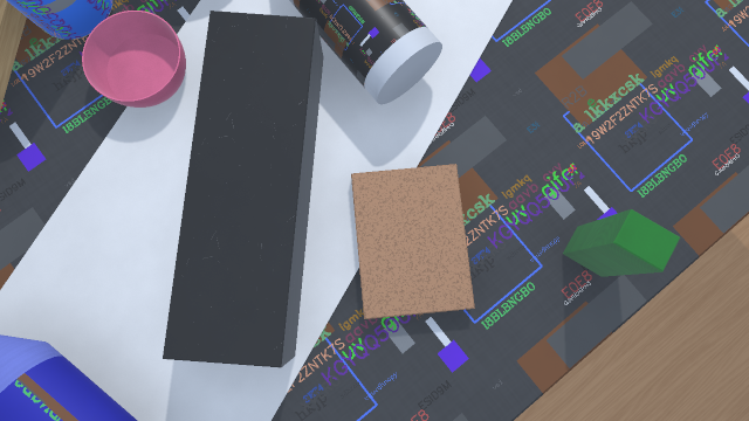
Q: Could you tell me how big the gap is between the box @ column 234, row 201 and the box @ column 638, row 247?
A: 19.7 cm
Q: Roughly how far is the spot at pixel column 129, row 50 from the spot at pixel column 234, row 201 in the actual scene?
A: 18.1 cm
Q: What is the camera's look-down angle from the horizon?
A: 80°
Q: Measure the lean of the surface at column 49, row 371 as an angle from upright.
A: 26°
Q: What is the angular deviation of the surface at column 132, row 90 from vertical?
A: 90°
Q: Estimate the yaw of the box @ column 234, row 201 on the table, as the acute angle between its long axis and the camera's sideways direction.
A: 86°
